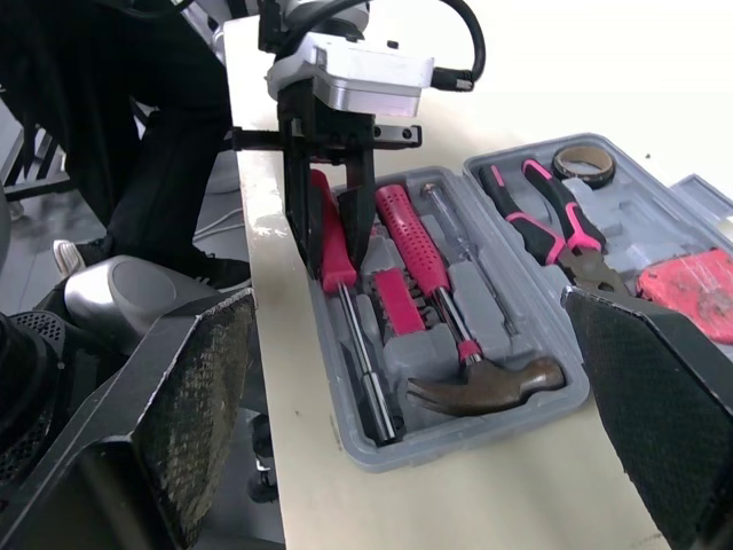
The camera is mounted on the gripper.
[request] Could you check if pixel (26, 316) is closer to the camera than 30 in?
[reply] yes
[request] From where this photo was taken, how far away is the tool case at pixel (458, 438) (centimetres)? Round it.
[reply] around 20 cm
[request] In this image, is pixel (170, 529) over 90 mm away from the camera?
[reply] no
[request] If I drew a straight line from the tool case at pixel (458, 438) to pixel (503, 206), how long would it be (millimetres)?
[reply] around 163 mm
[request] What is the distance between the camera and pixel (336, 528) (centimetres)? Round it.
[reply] around 19 cm
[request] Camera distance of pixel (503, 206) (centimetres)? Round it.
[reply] around 30 cm
